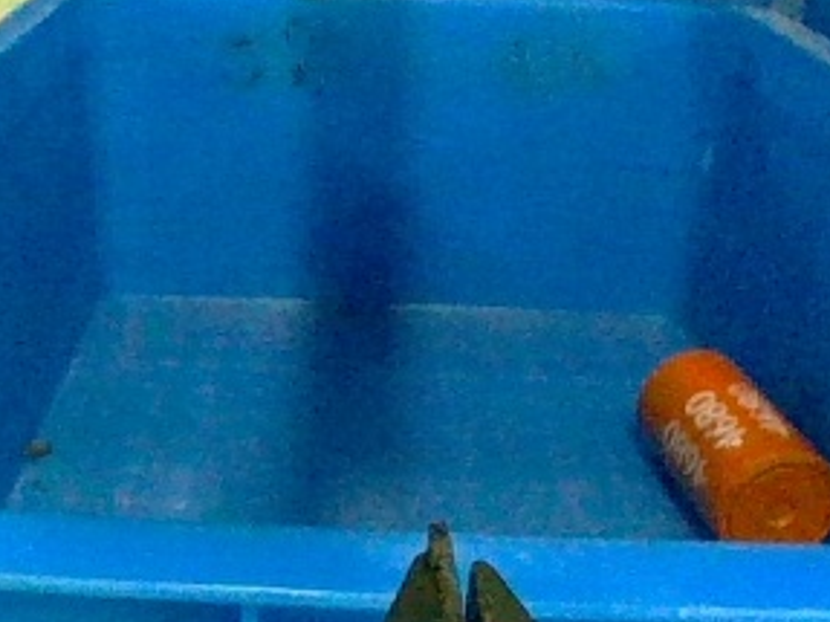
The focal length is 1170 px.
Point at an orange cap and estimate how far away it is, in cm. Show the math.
Pixel: (744, 464)
Endpoints: (693, 498), (779, 417)
Size in the image = sqrt((779 - 693)^2 + (498 - 417)^2) = 118 px
True size: about 4.1 cm
Distance = focal length * true size / size in the image = 1170 * 4.1 / 118 = 40.7 cm
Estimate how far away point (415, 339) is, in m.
0.55
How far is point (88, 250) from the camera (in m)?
0.54
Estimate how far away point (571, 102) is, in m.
0.54
